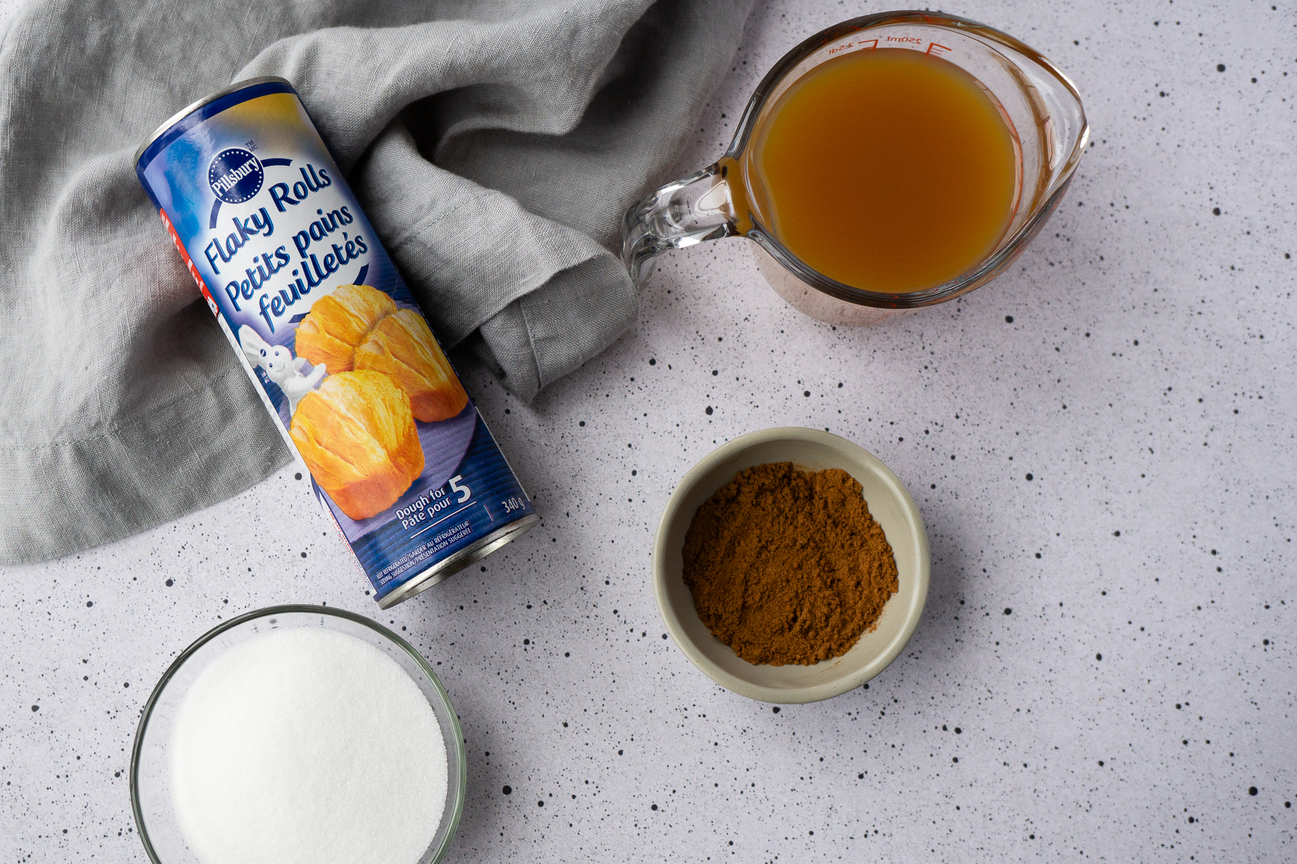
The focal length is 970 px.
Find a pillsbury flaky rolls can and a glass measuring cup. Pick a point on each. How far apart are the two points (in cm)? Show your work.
Pillsbury flaky rolls can: pixel (330, 335), depth ≈ 31.8 cm
Glass measuring cup: pixel (742, 210), depth ≈ 32.1 cm
Offset across the image ≈ 14.1 cm
Depth offset = 32.1 - 31.8 = 0.3 cm
Distance = sqrt(offset across the image^2 + depth offset^2) = sqrt(14.1^2 + 0.3^2) = 14.1 cm
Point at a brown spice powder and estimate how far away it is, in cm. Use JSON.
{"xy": [788, 563], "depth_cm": 35.1}
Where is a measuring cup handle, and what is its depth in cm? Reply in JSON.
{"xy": [677, 218], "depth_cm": 32.9}
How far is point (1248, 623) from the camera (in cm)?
38.2
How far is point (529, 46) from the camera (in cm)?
35.1
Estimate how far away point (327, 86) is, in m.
0.353
